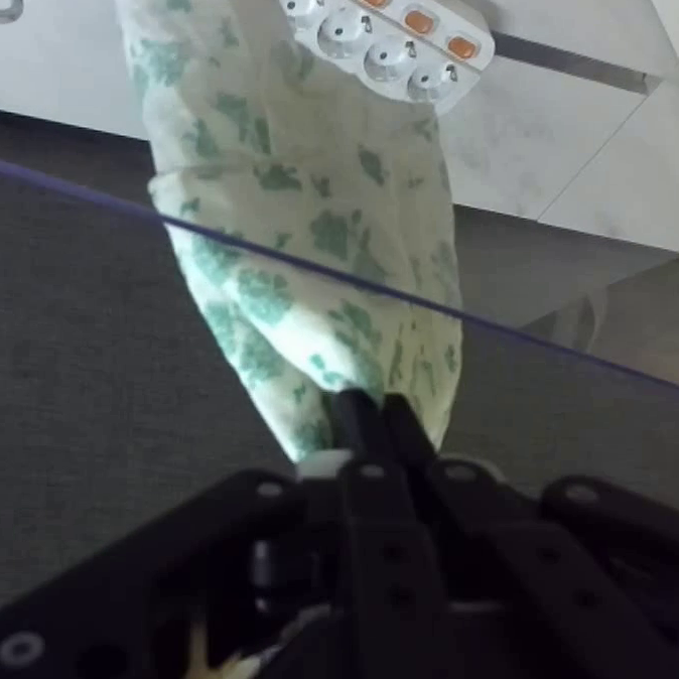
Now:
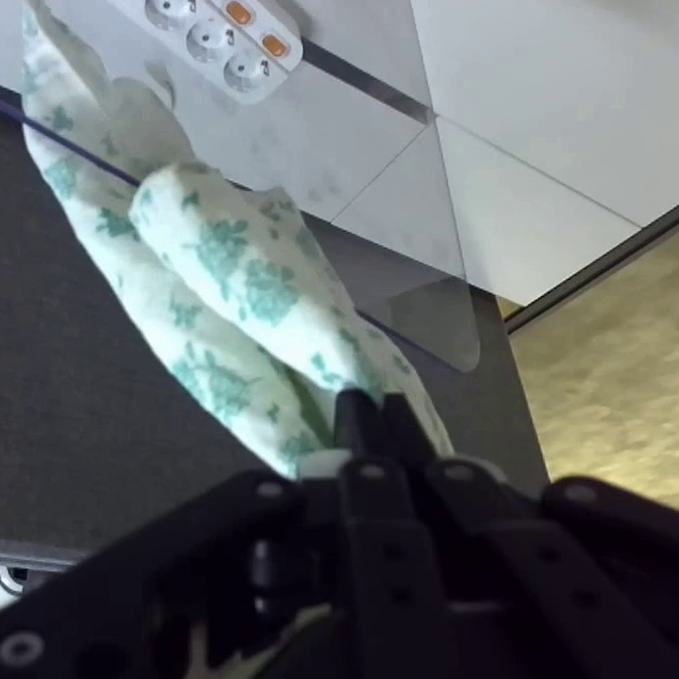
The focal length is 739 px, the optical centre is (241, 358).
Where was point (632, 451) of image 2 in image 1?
out of view
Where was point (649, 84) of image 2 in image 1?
out of view
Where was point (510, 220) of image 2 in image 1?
out of view
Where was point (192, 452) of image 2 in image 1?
hidden
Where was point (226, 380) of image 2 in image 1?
moved
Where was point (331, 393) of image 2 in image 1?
moved
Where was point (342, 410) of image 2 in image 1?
on the gripper
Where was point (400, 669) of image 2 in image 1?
on the gripper
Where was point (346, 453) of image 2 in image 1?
on the gripper
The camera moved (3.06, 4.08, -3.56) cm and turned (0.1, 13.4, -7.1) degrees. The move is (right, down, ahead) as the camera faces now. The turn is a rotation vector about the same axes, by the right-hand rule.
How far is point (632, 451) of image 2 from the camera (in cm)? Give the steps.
Same point in image 1: out of view, so can't triangulate
Estimated depth ≈ 305.8 cm
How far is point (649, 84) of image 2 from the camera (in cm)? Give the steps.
Same point in image 1: out of view, so can't triangulate
Estimated depth ≈ 70.4 cm
